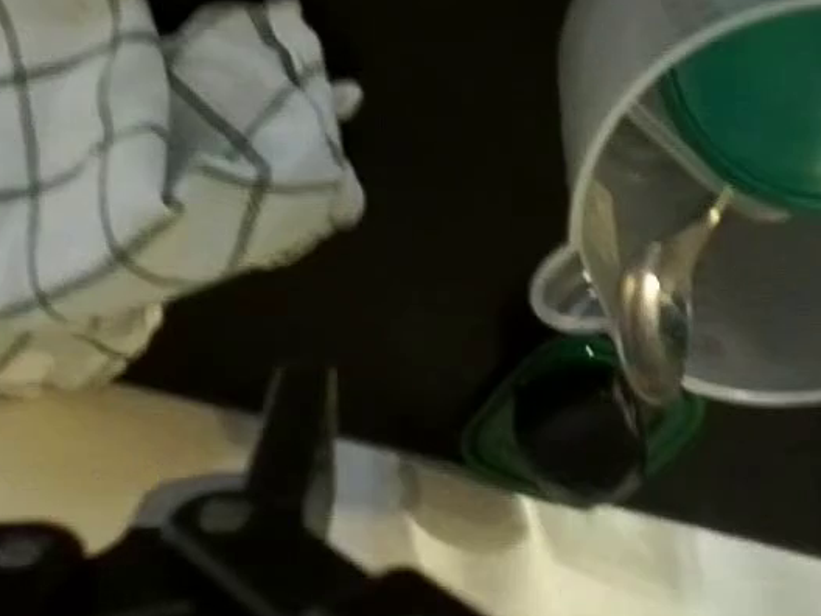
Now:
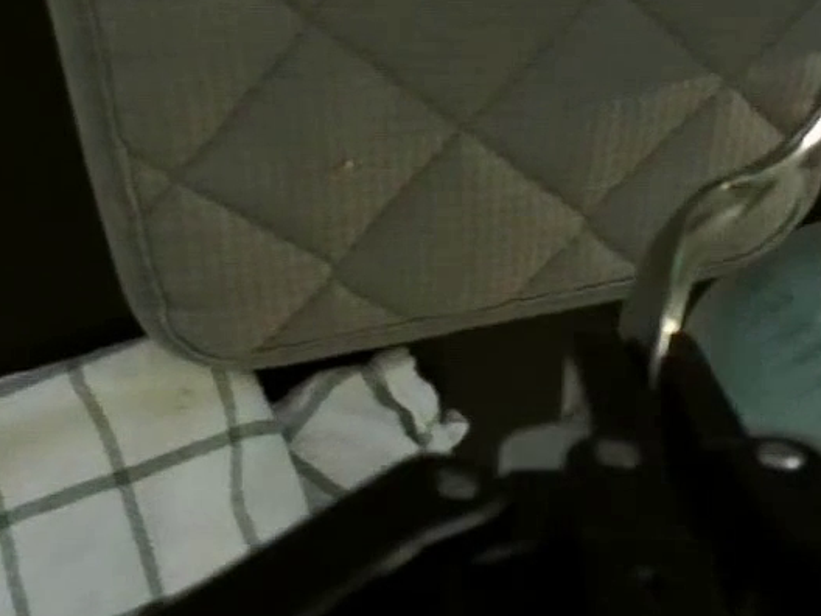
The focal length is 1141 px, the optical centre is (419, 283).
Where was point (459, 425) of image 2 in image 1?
[351, 90]
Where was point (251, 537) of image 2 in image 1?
[108, 130]
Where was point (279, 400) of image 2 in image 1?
[171, 28]
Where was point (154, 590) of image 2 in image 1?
[31, 175]
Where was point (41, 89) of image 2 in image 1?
out of view
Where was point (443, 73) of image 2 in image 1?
out of view
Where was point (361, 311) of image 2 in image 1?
out of view
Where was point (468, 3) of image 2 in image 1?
out of view
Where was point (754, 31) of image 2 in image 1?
out of view
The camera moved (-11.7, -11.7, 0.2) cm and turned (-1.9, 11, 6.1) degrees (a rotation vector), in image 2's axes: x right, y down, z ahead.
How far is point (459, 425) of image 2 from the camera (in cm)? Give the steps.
Match in image 1: (351, 90)
Lens distortion: small
Corrected for the turn = (351, 90) rotated by (1.9, -11, -6.1) degrees = (102, 64)
Shift in y = 64 - 425 = -361 px
Pixels from centre = 64 - 283 = -219 px
Depth = (focal length * move down - pixels from centre * move ahead) / shift = (1141 * (-11.7) - (-219) * 0.2) / (-361) = (-13349.7 - (-43.8)) / (-361) = -13305.9 / (-361) = 36.9 cm
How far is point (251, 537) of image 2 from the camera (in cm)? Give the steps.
Match in image 1: (108, 130)
Lens distortion: small
Corrected for the turn = (108, 130) rotated by (1.9, -11, -6.1) degrees = (-164, 127)
Shift in x = -164 - 251 = -415 px
Pixels from centre = -164 - 419 = -583 px
Depth = (focal length * move right - pixels from centre * move ahead) / shift = (1141 * (-11.7) - (-583) * 0.2) / (-415) = (-13349.7 - (-116.6)) / (-415) = -13233.1 / (-415) = 31.9 cm
